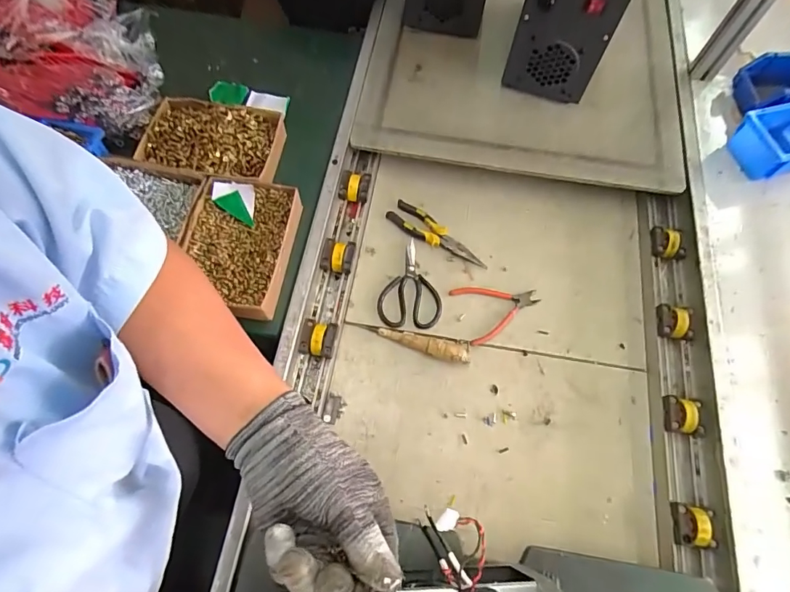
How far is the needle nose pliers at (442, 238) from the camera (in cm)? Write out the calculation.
Edge pixels: (398, 207), (487, 267)
True size across the line of sight ≈ 19.0 cm
Apparent size = sqrt((487 - 398)^2 + (267 - 207)^2) = 107 px
Focal length ≈ 460 px
Distance from the camera = focal length * true size / apparent size = 460 * 19.0 / 107 = 81.7 cm
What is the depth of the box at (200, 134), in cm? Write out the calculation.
Edge pixels: (146, 129), (283, 149)
True size across the line of sight ≈ 22.7 cm
Apparent size = sqrt((283 - 146)^2 + (149 - 129)^2) = 138 px
Distance from the camera = focal length * true size / apparent size = 460 * 22.7 / 138 = 75.7 cm
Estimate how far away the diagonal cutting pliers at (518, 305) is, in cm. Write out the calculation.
Edge pixels: (448, 294), (535, 294)
True size across the line of sight ≈ 14.7 cm
Apparent size = 535 - 448 = 87 px
Distance from the camera = focal length * true size / apparent size = 460 * 14.7 / 87 = 77.7 cm
